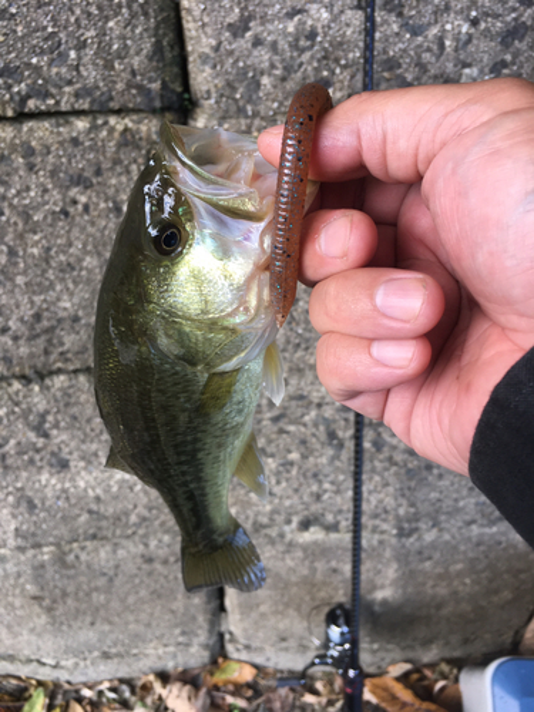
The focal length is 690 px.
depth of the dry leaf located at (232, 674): 421 mm
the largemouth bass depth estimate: 219 mm
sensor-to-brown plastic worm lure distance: 191 mm
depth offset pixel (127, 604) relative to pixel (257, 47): 133 mm
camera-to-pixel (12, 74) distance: 257 mm
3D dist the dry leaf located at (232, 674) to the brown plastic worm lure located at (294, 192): 334 mm
